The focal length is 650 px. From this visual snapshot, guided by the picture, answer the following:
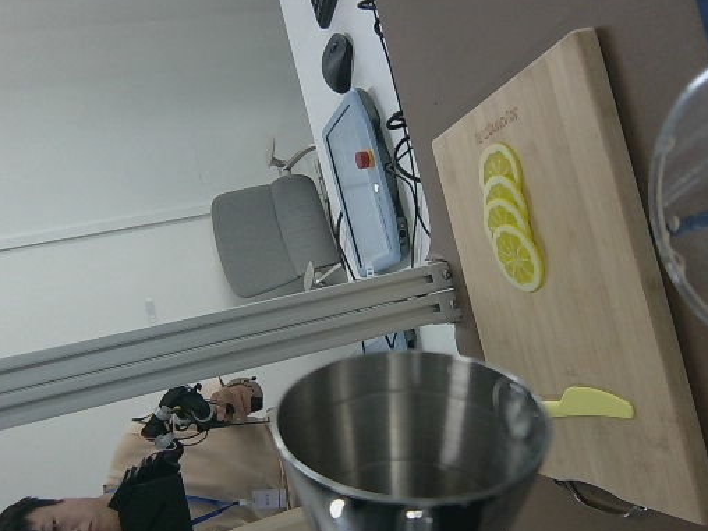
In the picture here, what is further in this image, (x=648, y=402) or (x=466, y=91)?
(x=466, y=91)

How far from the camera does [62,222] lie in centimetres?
245.0

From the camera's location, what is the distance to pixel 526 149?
1.650ft

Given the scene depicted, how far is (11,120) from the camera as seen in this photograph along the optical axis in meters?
2.46

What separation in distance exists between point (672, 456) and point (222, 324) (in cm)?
39.7

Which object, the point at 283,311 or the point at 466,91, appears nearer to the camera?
the point at 466,91

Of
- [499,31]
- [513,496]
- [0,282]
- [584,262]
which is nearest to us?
[513,496]

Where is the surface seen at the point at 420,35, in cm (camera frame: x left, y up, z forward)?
(-6.7, 23.2, 65.8)

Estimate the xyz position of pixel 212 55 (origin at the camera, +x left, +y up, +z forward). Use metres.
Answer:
(0.590, 0.878, 2.721)

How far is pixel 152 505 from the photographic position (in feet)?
3.81

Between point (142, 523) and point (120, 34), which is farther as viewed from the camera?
point (120, 34)

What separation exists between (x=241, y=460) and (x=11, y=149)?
1.56 m

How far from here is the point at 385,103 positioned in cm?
103.2

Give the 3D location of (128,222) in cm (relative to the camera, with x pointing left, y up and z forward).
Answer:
(87.0, 16.7, 251.1)

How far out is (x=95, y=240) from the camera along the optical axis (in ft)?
8.12

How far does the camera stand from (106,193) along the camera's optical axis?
251.4 cm

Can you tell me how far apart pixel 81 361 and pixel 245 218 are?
1947mm

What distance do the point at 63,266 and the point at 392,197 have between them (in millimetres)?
1799

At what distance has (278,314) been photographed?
63.9 cm

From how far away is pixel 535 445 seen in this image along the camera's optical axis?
235 millimetres

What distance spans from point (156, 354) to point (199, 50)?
2.37 meters

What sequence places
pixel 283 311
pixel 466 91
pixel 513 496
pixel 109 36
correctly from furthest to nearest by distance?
pixel 109 36 > pixel 283 311 > pixel 466 91 > pixel 513 496

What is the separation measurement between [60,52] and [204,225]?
87.0cm
